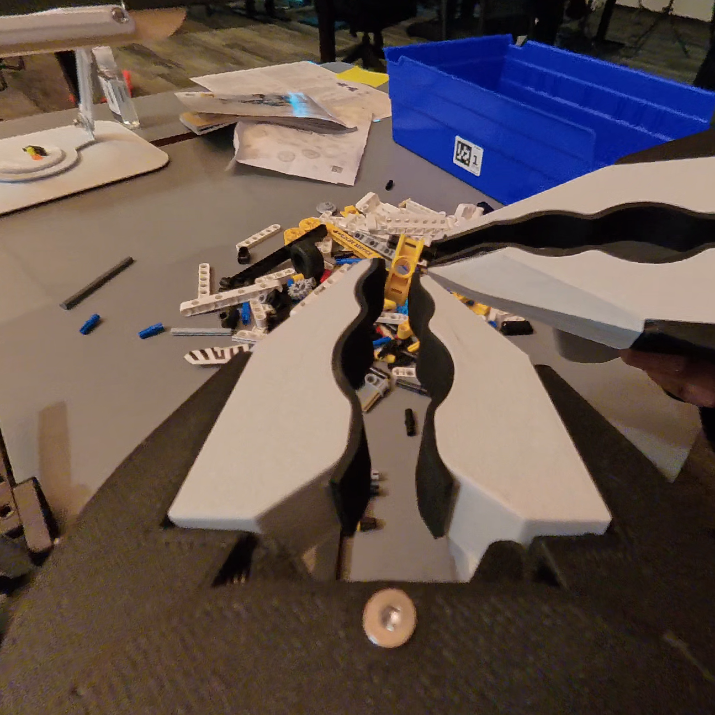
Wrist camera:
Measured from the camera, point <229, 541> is 0.067 m away.
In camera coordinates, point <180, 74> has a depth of 2.890 m.
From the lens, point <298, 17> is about 4.193 m away.
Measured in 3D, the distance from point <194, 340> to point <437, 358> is 0.244 m.
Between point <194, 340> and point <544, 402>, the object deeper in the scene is point <194, 340>.
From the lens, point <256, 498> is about 0.071 m away.
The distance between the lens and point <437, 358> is 0.099 m.
